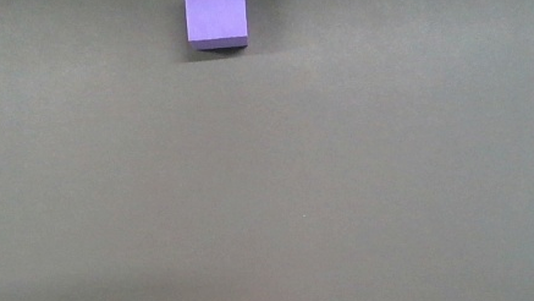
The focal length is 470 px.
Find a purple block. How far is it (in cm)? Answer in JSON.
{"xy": [215, 12], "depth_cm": 47.9}
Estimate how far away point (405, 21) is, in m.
0.523
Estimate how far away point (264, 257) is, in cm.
57.8
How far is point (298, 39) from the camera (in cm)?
53.3
